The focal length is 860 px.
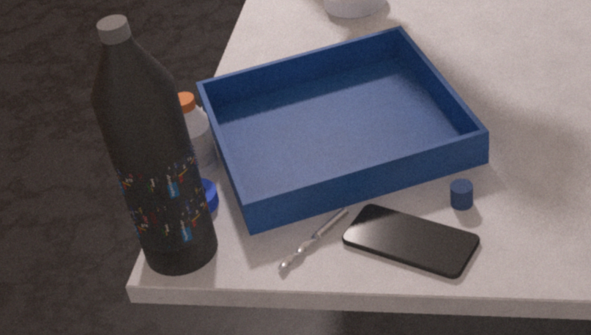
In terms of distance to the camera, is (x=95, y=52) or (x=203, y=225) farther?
(x=95, y=52)

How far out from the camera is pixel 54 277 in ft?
6.658

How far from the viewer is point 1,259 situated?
6.902 ft

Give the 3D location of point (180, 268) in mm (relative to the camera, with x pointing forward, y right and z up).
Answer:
(990, -132, -116)

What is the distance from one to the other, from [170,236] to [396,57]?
0.498 meters

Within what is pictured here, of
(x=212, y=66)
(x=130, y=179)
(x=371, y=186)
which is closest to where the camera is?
(x=130, y=179)

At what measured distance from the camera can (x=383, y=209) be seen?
1.025 m

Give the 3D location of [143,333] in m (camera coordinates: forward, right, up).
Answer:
(1.857, -0.328, -0.357)

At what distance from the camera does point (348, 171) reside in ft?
3.356

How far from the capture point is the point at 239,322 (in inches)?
72.52

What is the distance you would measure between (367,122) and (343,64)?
0.440 feet

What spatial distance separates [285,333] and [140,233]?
0.886 m

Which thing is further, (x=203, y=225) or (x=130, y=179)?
(x=203, y=225)

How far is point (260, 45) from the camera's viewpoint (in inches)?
54.02

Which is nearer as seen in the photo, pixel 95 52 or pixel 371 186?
pixel 371 186

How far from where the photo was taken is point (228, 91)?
123.5 cm

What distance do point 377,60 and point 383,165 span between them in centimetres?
29.6

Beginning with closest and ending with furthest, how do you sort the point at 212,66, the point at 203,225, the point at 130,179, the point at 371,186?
the point at 130,179
the point at 203,225
the point at 371,186
the point at 212,66

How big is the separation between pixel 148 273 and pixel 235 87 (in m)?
0.341

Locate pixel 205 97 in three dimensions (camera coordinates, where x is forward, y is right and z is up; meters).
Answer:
(1.188, -0.124, 0.097)

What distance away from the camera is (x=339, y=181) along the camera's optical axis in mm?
1023

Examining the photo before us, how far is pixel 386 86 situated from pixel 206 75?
4.796 ft

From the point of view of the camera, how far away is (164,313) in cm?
189.3
